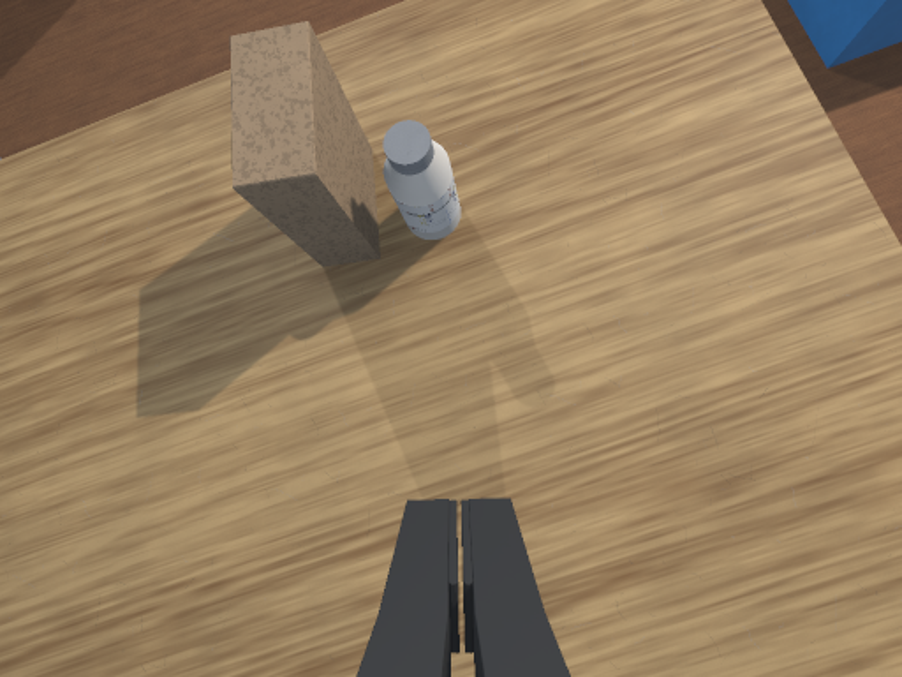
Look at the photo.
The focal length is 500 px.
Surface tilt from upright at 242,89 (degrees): 90°
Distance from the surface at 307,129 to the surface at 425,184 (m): 0.080 m
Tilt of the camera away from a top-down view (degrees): 13°
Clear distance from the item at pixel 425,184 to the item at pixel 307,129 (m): 0.023 m
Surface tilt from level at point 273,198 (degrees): 90°
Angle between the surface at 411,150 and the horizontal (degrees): 1°
